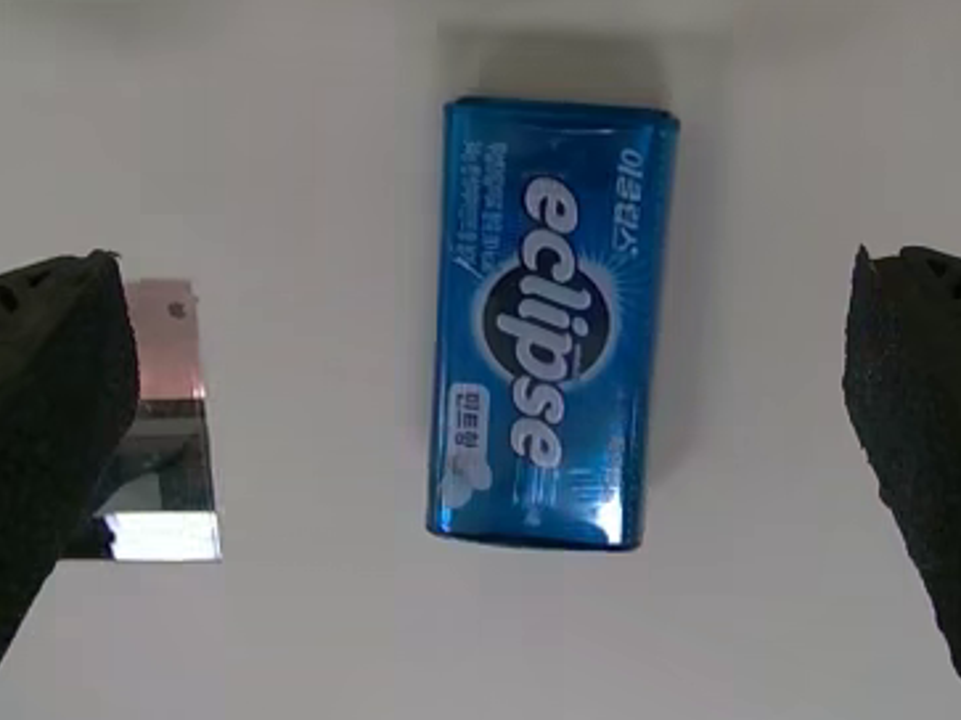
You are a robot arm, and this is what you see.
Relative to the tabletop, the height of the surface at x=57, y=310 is 10 cm.
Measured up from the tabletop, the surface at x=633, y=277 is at 2 cm.
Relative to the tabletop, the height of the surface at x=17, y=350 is 11 cm.
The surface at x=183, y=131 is 0 cm above the tabletop.
